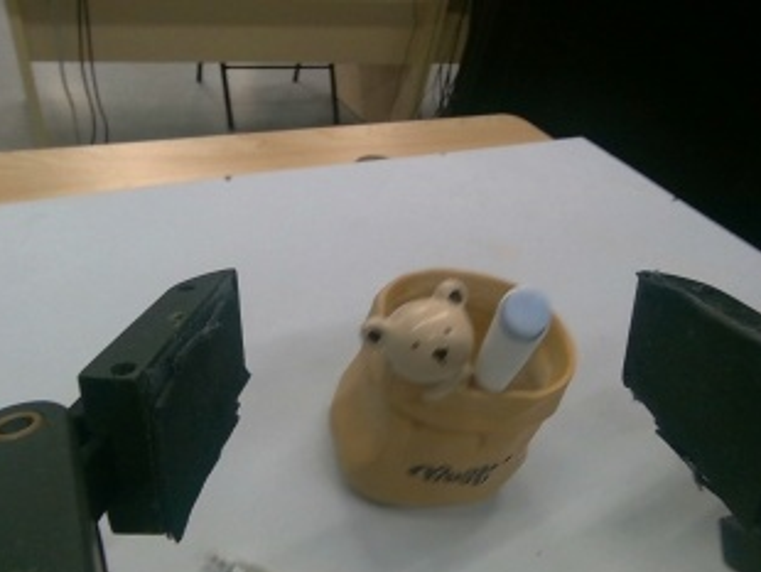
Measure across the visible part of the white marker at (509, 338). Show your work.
Real size ≈ 1.1 cm
Opposite edges: (490, 329), (531, 350)
Size in pixels = sqrt((531 - 490)^2 + (350 - 329)^2) = 46 px
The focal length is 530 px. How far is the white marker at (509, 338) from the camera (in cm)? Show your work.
Distance = focal length * real size / size in pixels = 530 * 1.1 / 46 = 12.7 cm
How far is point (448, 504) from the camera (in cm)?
21.6
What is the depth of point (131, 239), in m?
0.32
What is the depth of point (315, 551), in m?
0.20
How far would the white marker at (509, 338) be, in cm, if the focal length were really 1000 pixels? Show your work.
Distance = focal length * real size / size in pixels = 1000 * 1.1 / 46 = 23.9 cm
